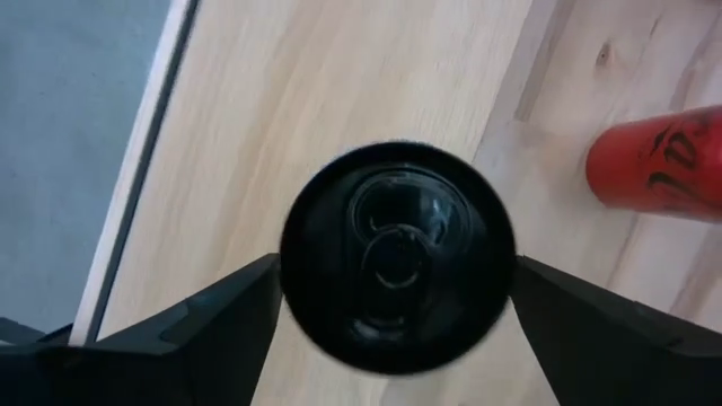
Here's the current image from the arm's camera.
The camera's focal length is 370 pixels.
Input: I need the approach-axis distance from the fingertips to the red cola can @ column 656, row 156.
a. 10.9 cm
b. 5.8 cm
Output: a
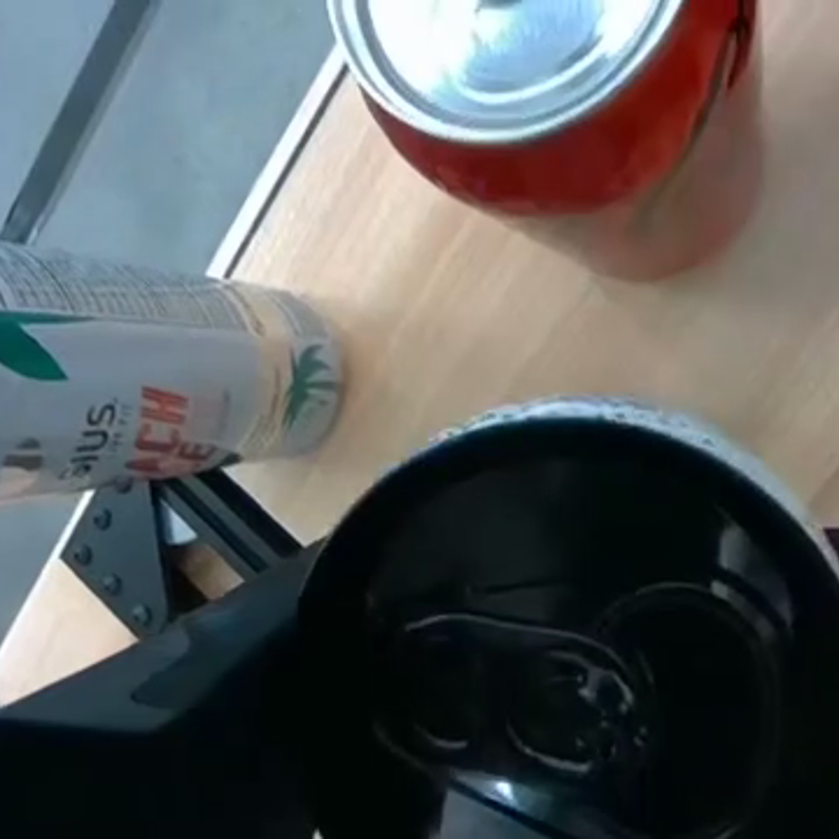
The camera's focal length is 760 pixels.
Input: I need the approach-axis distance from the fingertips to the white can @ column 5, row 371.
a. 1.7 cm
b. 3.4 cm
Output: b
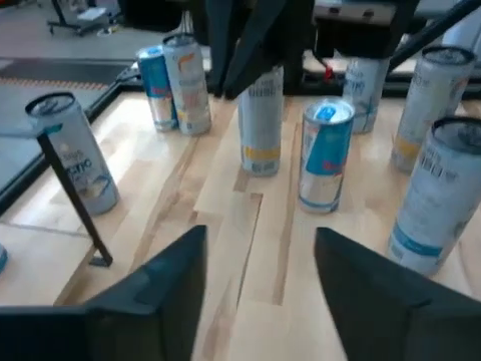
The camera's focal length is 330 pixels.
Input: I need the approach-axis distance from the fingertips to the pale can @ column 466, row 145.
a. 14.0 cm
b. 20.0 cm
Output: a
